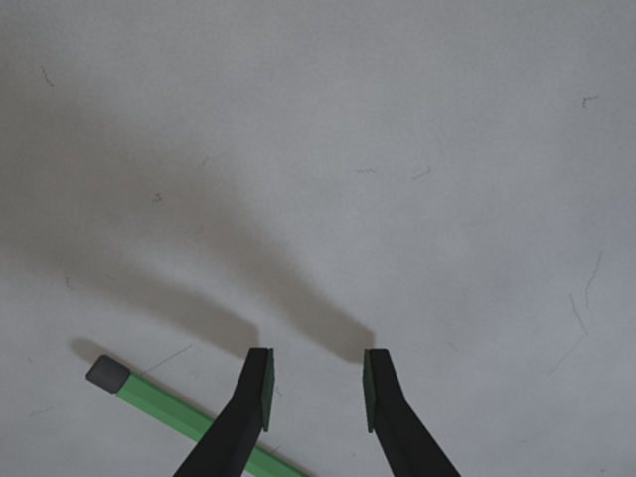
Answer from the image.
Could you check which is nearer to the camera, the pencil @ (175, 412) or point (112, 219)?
point (112, 219)

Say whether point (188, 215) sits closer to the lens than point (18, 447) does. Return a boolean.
true

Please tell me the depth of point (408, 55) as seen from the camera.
approximately 10 cm

